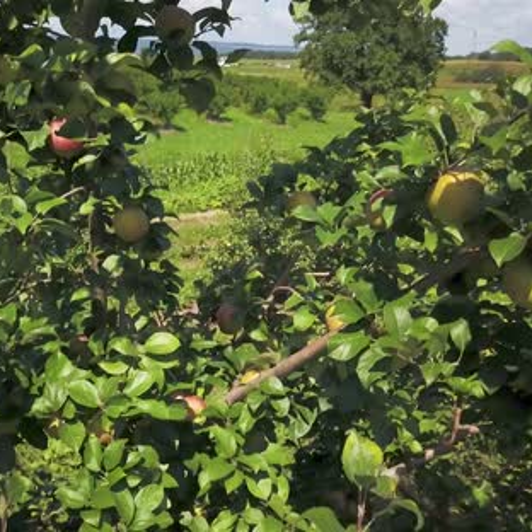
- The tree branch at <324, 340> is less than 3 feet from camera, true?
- No
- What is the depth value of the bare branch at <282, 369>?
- Around 5.1 feet.
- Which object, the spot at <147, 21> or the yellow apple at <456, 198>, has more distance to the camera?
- That's the spot at <147, 21>.
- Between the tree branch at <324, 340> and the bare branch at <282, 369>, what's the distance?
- Straight line: 0.3 feet.
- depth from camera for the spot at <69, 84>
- Maybe 5.1 feet.
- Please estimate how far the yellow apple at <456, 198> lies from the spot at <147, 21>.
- roughly 2.0 feet
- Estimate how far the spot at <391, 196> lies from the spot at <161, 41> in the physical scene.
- Roughly 1.6 feet.
